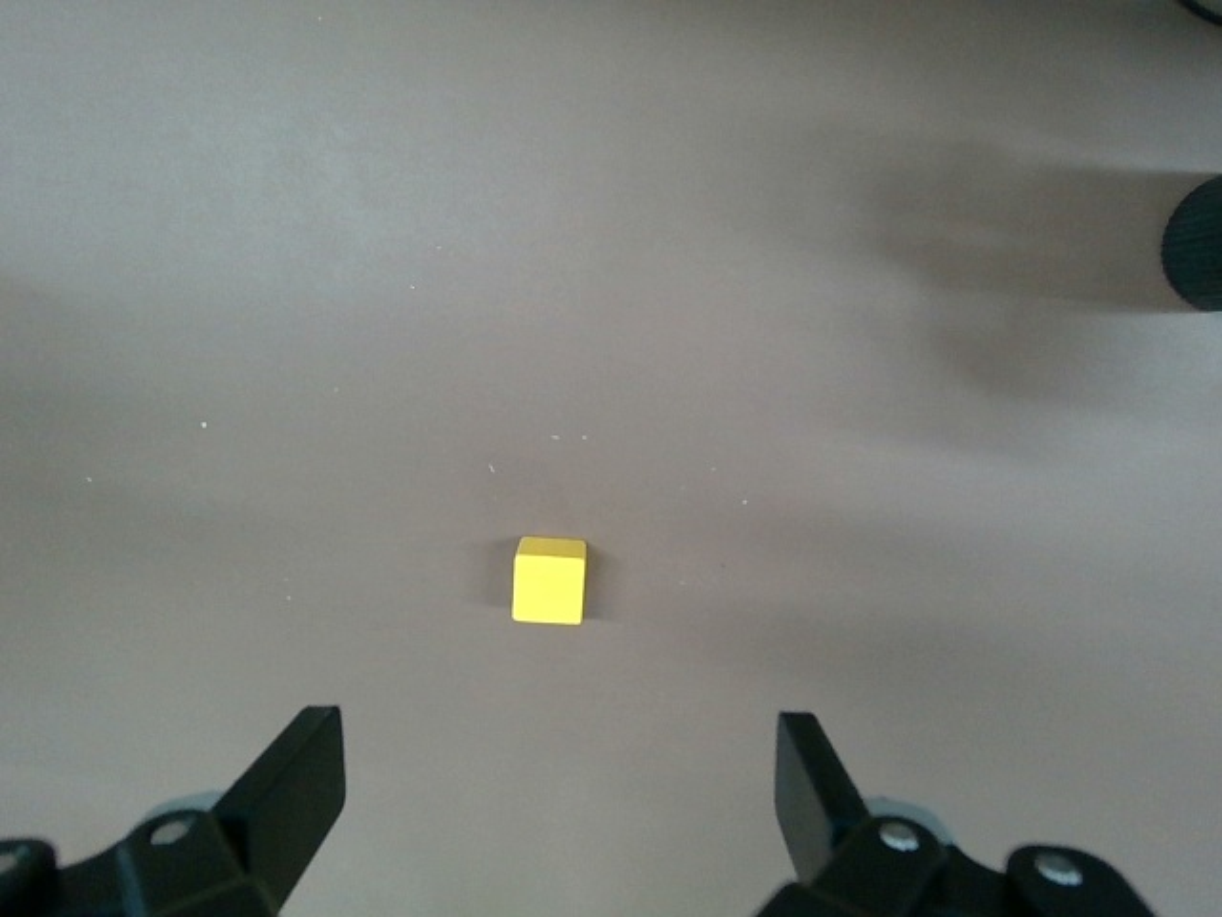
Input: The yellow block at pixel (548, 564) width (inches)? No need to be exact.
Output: 2
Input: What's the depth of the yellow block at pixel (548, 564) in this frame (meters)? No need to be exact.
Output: 0.53
